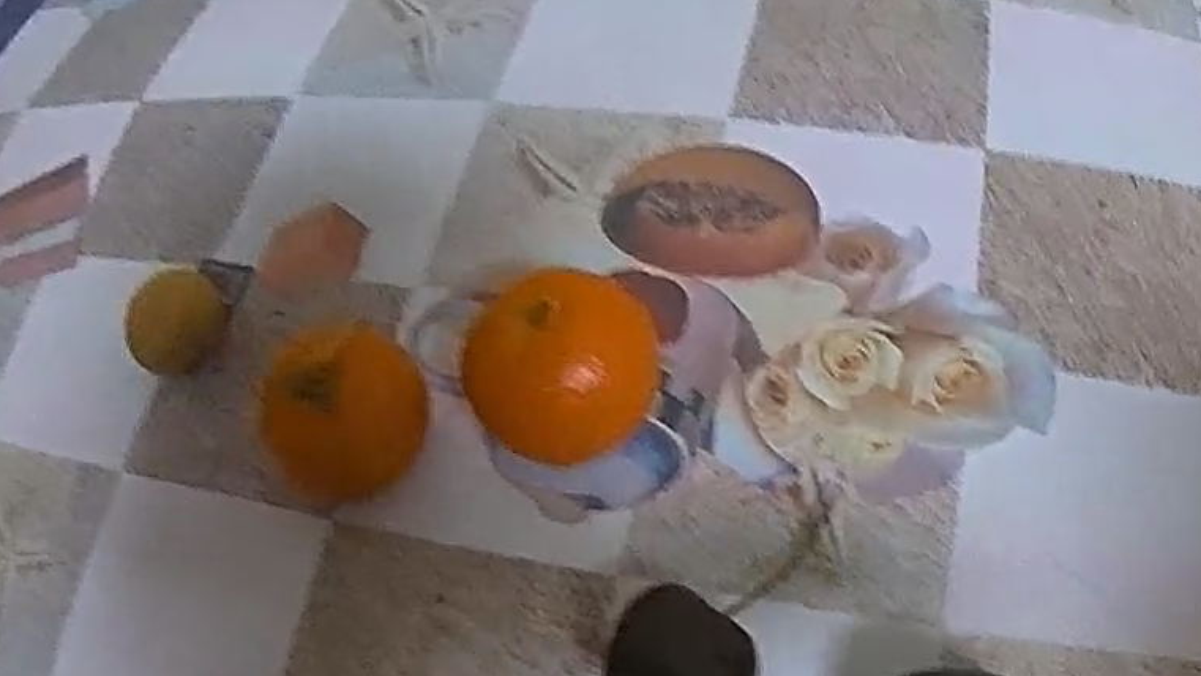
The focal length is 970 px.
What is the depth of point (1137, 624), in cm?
18.5
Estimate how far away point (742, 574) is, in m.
0.19
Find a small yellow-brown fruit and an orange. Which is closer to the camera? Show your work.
Small yellow-brown fruit: at (179, 319), depth: about 20.5 cm
Orange: at (565, 348), depth: about 18.1 cm
Compare the depths: 18.1 < 20.5
Closer to the camera: orange
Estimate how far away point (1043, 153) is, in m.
0.23
